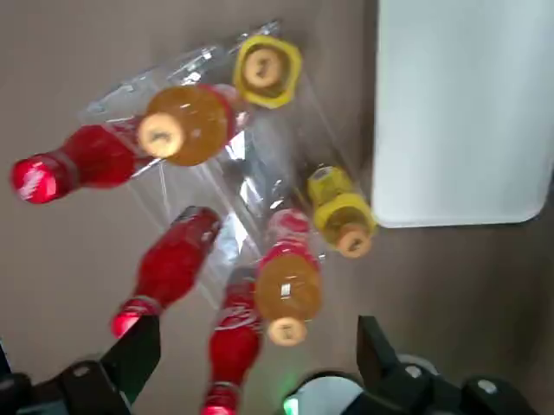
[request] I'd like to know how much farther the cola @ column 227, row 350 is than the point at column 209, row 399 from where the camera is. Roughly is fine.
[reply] About 5 centimeters further away.
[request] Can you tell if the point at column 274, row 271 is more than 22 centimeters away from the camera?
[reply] yes
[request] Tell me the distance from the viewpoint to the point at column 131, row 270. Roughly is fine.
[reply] Roughly 60 centimeters from the viewpoint.
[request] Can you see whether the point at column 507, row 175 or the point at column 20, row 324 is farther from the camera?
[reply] The point at column 20, row 324 lies farther out.
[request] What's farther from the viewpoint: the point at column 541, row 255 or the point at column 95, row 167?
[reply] The more distant is the point at column 541, row 255.
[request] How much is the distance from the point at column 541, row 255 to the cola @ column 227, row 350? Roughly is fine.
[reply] Estimated: 55 centimeters.
